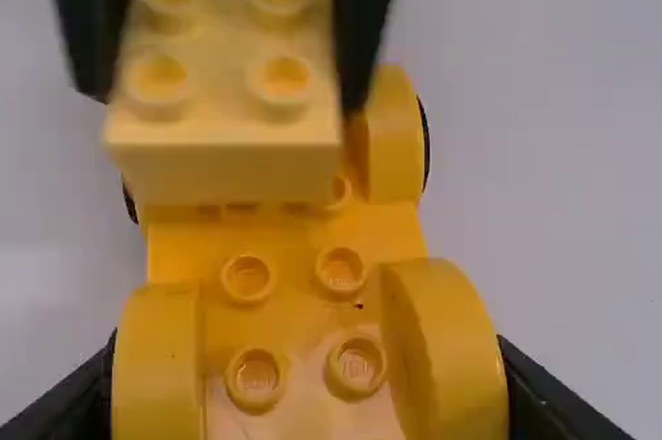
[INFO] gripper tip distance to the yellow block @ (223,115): 2.0 inches
